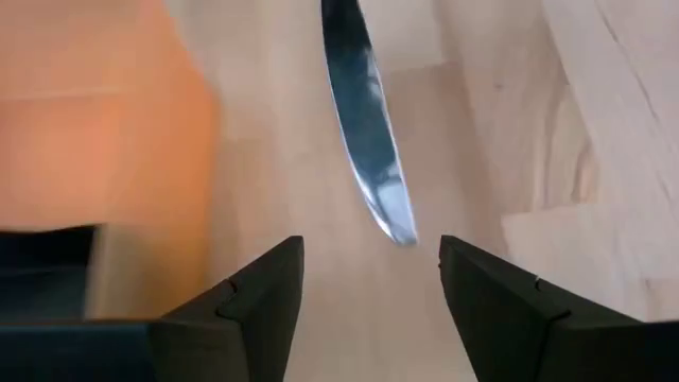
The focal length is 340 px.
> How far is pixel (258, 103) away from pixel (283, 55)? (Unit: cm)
Approximately 2.9 cm.
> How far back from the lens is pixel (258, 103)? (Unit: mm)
172 mm.
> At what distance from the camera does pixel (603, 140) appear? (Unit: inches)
5.8 in from the camera.
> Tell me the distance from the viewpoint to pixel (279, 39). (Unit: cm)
Estimated at 17.8 cm.
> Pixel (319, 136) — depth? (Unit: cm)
It's 16.4 cm away.
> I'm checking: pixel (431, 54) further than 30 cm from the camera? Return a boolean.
False
